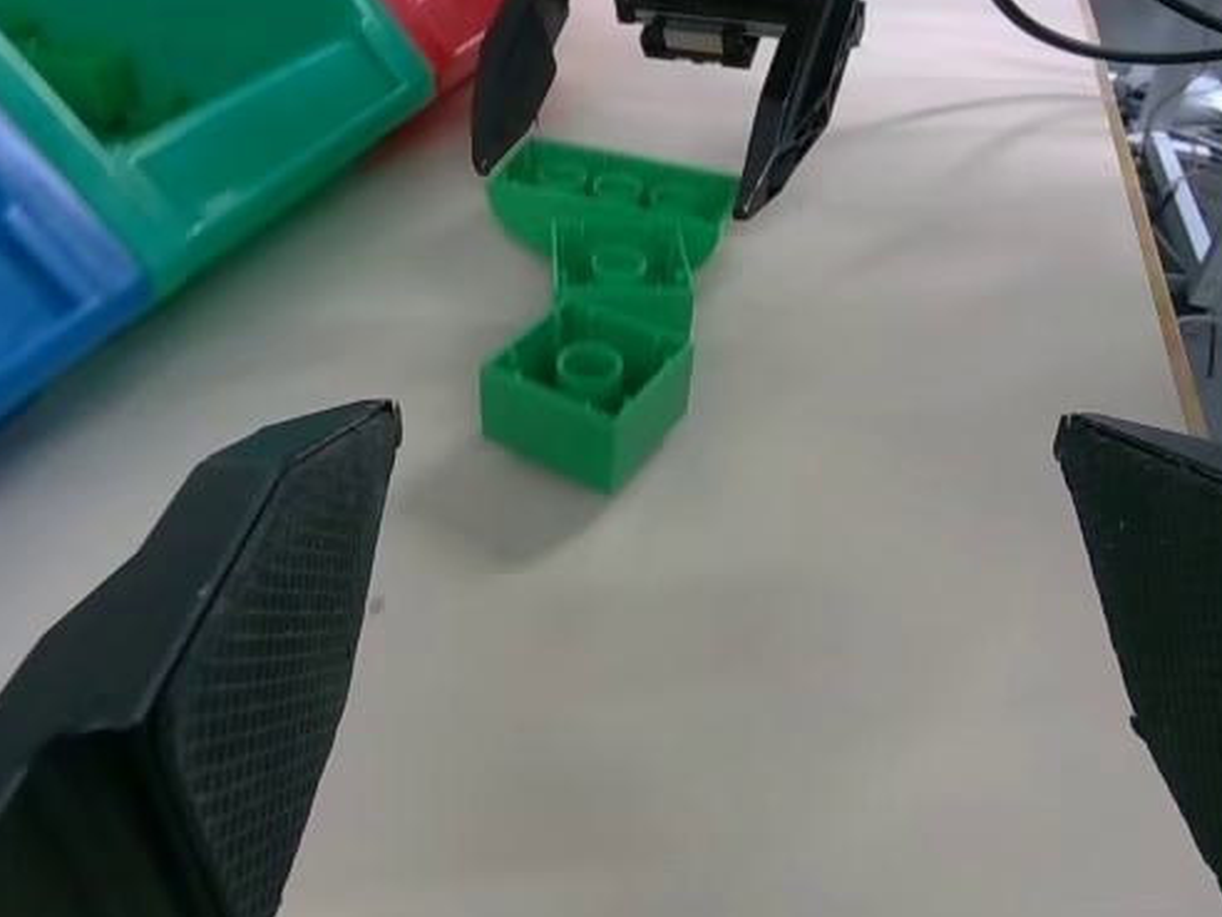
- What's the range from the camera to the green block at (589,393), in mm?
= 192
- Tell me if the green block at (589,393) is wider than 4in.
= No.
